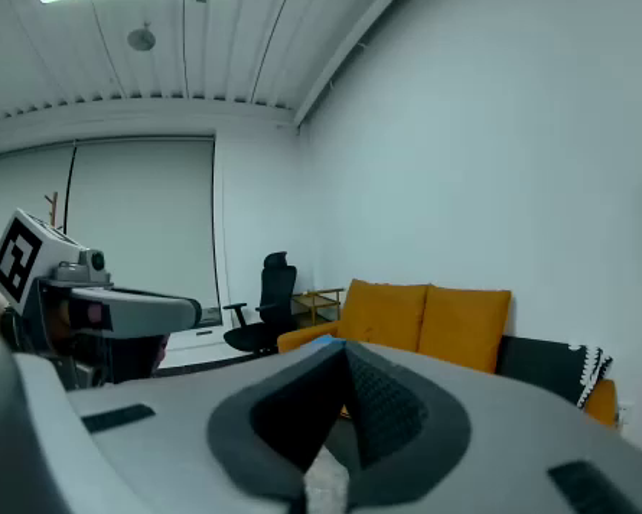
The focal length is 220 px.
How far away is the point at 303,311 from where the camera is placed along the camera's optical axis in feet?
7.94

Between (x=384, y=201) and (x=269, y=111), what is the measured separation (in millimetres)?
1922

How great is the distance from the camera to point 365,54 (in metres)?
1.30

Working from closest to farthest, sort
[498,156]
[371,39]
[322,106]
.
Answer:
[498,156] < [371,39] < [322,106]

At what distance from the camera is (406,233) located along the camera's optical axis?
3.892ft

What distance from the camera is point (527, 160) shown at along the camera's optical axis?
1.836 feet

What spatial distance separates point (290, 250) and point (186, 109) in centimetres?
194.5

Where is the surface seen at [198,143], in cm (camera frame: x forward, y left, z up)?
(216.8, 143.9, 126.7)

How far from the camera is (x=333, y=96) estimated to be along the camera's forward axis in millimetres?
1789

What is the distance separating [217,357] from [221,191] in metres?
1.69

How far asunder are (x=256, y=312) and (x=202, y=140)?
202.2 centimetres

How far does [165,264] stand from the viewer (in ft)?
6.71

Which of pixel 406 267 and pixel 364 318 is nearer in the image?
pixel 406 267

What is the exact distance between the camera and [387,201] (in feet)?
4.28

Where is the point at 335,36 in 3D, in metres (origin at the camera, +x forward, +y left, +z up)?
(1.303, -0.076, 1.825)

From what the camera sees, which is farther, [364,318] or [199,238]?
[199,238]

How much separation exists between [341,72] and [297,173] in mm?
1191

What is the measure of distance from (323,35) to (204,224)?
2.14 metres

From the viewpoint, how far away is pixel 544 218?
1.772ft

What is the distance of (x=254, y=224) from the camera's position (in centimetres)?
225.3

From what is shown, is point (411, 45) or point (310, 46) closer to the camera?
point (411, 45)

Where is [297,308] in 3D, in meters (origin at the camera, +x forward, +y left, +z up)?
(2.405, 0.258, -0.568)

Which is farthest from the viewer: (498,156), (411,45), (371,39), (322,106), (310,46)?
(322,106)
